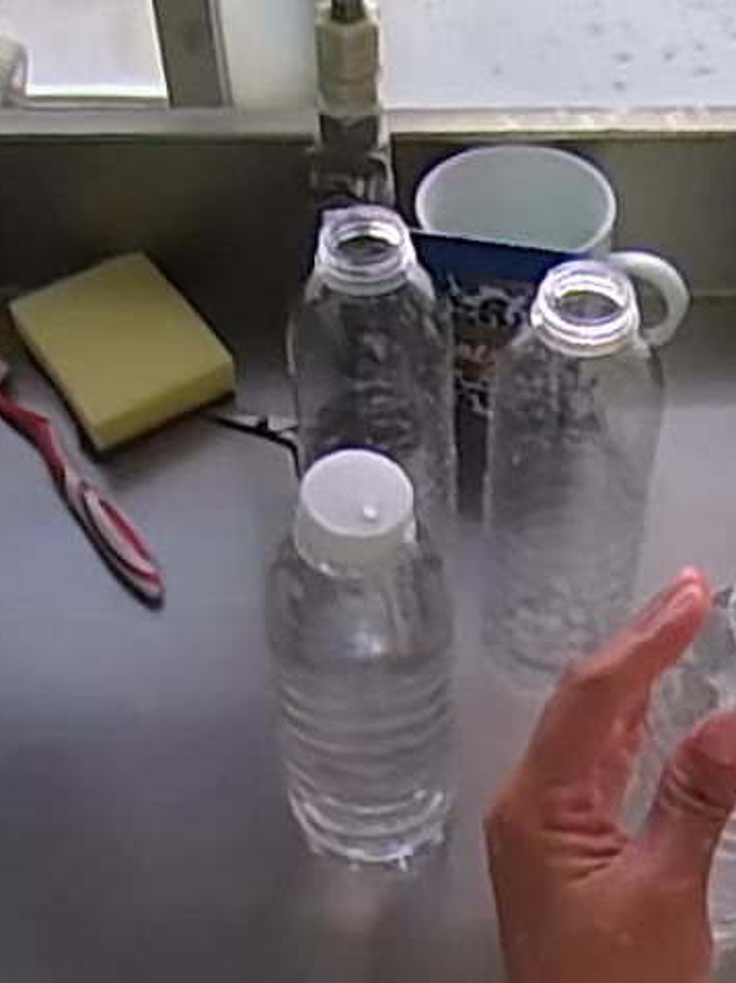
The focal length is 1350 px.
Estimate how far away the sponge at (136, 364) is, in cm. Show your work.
Opposite edges: (50, 380), (197, 311)
Real size ≈ 8.1 cm
Size in pixels = √((197 - 50)² + (380 - 311)²) = 162 px
Depth = focal length · real size / size in pixels = 1350 · 8.1 / 162 = 67.5 cm
